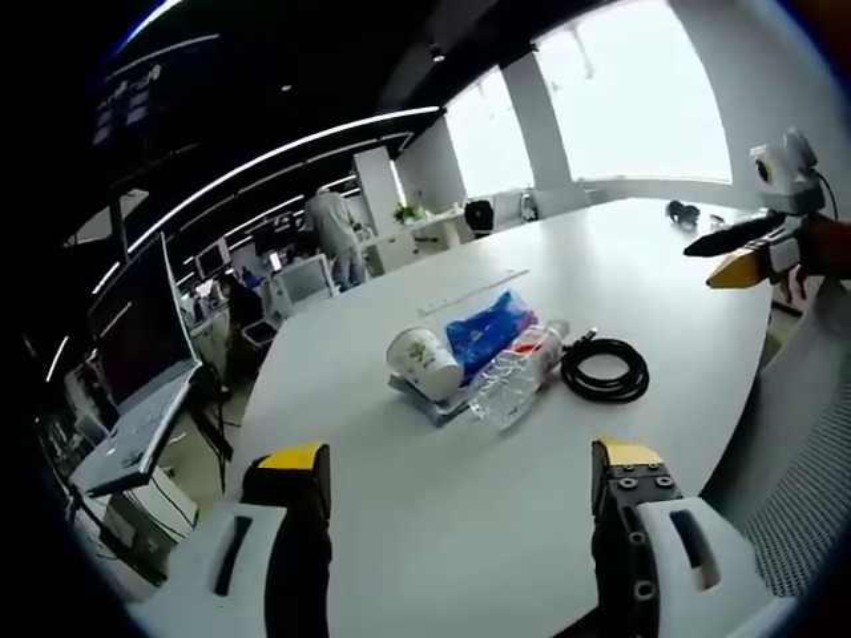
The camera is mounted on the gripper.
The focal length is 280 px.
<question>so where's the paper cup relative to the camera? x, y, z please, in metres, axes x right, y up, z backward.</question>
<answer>(-0.034, -0.038, -0.321)</answer>
